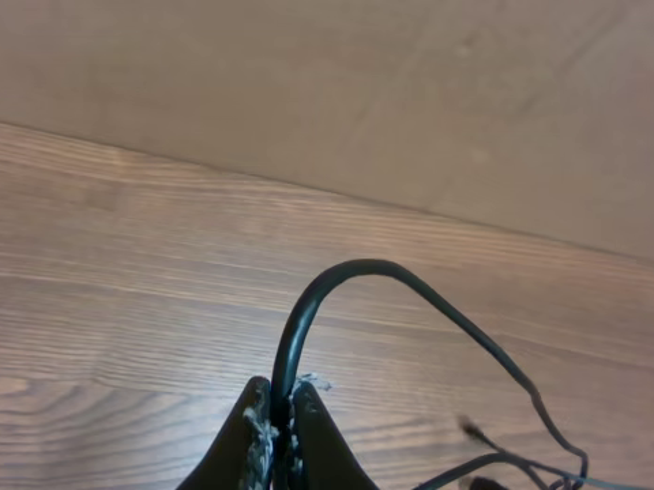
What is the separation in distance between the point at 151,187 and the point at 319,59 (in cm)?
22.2

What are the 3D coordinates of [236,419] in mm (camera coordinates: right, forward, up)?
(-15, 72, -29)

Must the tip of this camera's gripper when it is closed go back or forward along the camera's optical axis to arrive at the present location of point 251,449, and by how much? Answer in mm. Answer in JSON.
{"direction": "back", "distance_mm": 32}

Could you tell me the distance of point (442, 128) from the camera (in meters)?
0.467

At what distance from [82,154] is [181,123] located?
0.378 feet

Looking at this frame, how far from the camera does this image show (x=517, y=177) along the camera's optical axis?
1.763 feet

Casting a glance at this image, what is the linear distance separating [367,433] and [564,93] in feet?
1.216

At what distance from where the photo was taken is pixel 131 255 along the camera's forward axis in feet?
1.381

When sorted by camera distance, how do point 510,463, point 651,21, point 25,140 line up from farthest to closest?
1. point 510,463
2. point 25,140
3. point 651,21

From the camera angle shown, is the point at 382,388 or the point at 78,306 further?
the point at 382,388

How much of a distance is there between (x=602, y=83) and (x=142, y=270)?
464 mm

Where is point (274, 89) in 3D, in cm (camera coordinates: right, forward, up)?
(-5.0, 41.6, 14.8)

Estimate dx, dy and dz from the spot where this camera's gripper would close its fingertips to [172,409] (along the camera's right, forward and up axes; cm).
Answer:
(-12.5, 27.7, -10.8)

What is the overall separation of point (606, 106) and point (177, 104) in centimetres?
41.7

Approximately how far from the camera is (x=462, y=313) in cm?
53.5

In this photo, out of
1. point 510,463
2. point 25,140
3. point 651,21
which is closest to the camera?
point 651,21

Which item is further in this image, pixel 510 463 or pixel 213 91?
pixel 510 463

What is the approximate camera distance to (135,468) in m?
0.341

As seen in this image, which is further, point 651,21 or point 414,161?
point 414,161

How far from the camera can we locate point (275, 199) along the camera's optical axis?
0.517 metres

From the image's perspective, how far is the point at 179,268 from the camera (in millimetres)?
433

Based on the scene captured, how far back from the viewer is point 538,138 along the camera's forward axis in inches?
18.99

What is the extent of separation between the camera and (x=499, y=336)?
21.21 inches

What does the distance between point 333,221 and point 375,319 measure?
0.413 ft

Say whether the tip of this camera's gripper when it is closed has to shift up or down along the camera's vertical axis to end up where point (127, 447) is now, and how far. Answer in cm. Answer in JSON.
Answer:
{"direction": "down", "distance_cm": 13.1}

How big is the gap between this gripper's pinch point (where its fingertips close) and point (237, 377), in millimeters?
331

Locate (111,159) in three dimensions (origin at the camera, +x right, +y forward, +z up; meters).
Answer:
(-0.235, 0.462, 0.093)
